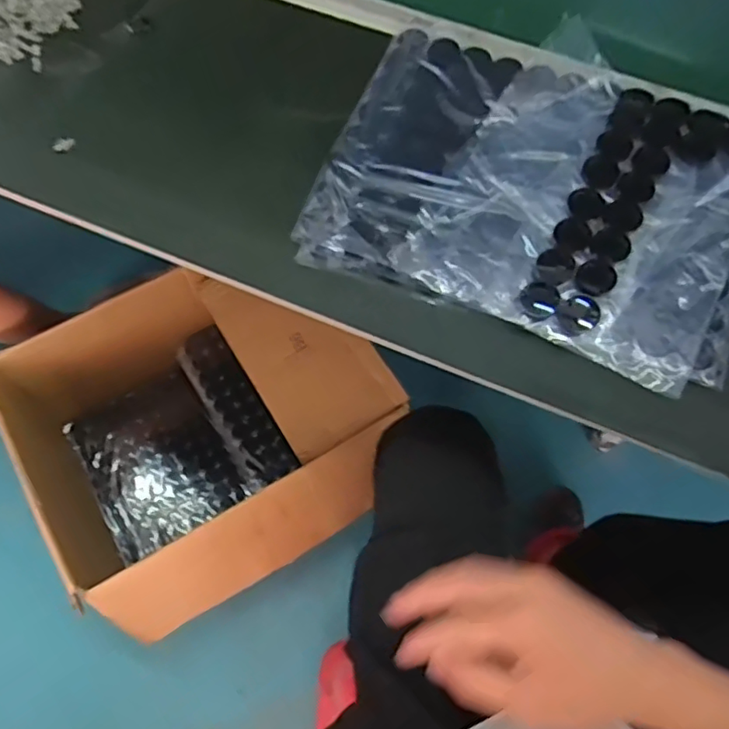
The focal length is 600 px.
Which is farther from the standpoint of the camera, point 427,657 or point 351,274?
point 351,274

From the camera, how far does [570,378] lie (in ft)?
1.511

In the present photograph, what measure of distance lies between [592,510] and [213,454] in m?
0.679

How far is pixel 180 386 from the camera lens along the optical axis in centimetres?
116.0

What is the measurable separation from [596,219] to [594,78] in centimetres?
16.0

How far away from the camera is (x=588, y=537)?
3.254ft

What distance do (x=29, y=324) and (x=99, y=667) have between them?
644 mm

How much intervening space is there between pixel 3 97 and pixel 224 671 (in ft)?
3.172

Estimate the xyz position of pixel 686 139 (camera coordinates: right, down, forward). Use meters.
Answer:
(0.271, -0.189, 0.530)

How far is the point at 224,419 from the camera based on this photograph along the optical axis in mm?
1079

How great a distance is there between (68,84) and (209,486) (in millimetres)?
717

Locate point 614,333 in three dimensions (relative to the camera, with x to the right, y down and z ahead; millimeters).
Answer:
(191, -23, 472)

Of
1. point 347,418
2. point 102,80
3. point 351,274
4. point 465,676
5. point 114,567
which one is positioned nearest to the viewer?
point 465,676

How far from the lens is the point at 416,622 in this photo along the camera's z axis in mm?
383

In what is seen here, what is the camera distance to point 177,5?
2.008 feet

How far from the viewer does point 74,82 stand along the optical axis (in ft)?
1.881

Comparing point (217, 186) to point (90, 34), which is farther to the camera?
point (90, 34)

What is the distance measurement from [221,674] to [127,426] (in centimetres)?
49.5

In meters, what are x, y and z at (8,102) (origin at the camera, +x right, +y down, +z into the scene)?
(-0.338, -0.247, 0.569)

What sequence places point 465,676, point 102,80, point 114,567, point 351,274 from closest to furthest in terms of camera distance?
point 465,676 < point 351,274 < point 102,80 < point 114,567

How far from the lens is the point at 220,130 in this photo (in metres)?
0.545

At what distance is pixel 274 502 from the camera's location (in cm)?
90.7

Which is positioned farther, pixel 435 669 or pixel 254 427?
pixel 254 427
